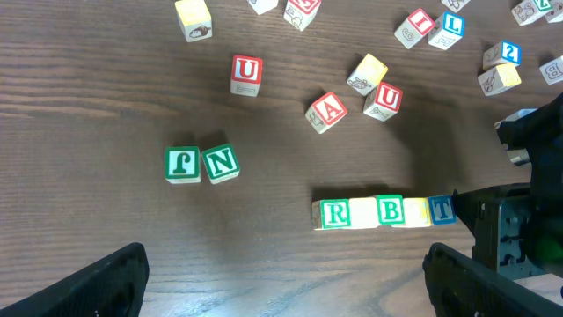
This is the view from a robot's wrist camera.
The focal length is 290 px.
Sweeping the green cube located at (182, 163) farther from the yellow block located at (372, 69): fingers go on which side of the green cube located at (182, 163), left or right, in the camera view? right
Tallying items from right to left across the image, does the yellow block located at (372, 69) get tallied before the green cube located at (182, 163)? yes
